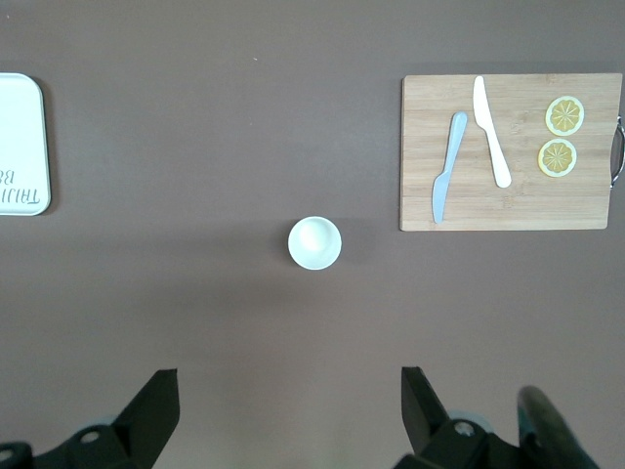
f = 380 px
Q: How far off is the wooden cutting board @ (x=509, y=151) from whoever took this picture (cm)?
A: 58.6 cm
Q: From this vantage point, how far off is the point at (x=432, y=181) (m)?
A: 0.594 m
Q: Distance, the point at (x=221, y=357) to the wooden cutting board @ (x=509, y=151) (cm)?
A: 58.2 cm
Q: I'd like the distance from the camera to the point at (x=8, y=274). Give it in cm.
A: 63.8 cm
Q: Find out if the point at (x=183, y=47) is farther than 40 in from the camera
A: nope
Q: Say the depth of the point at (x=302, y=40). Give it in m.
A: 0.580 m
